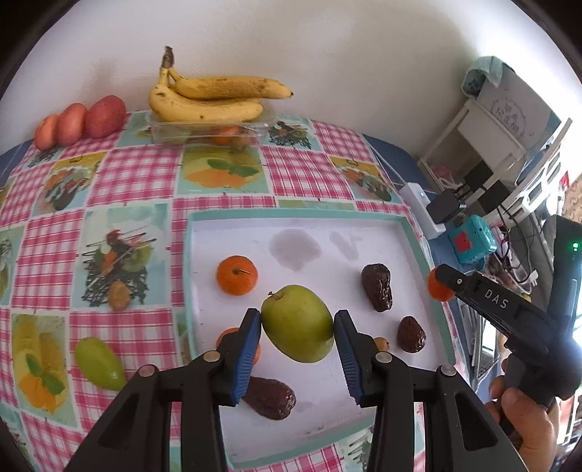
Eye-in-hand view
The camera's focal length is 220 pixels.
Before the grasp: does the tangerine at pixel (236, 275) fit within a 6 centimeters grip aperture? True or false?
true

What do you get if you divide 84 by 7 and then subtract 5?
You get 7, because 84 divided by 7 is 12 and 12 minus 5 is 7.

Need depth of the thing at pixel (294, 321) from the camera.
10 centimeters

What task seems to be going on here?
A gripper seems to be moving pieces of fruit into or out of a tray.

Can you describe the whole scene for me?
A table with a colorful patchwork cloth stands against a pinkish wall, with a pale tray holding several round orange and dark items. A black gripper is holding a green fruit over the tray. Bananas, reddish fruit and a green oval fruit sit elsewhere on the table, and another black gripper and part of a hand are visible on the right.

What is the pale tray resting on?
The pale tray is on the table, on top of the patchwork cloth.

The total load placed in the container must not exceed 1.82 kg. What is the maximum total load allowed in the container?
The maximum total load is 1.82 kg.

